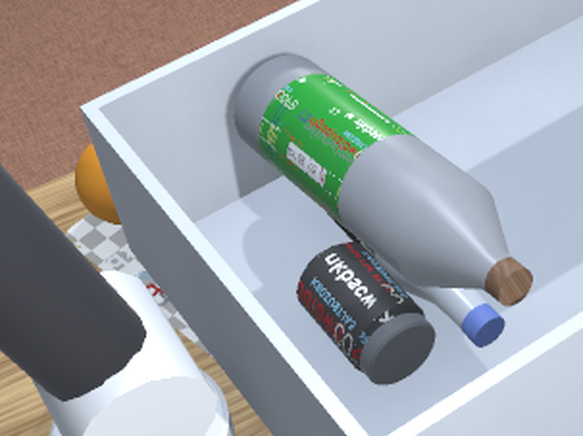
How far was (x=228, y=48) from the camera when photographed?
3.653ft

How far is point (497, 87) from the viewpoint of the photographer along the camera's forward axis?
127.9cm

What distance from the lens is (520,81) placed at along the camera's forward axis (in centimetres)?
128.0

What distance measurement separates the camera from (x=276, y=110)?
1093 mm

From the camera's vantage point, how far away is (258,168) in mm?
1217

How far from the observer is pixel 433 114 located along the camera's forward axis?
1.266m

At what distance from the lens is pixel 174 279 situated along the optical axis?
1099mm

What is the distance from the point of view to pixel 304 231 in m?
1.192
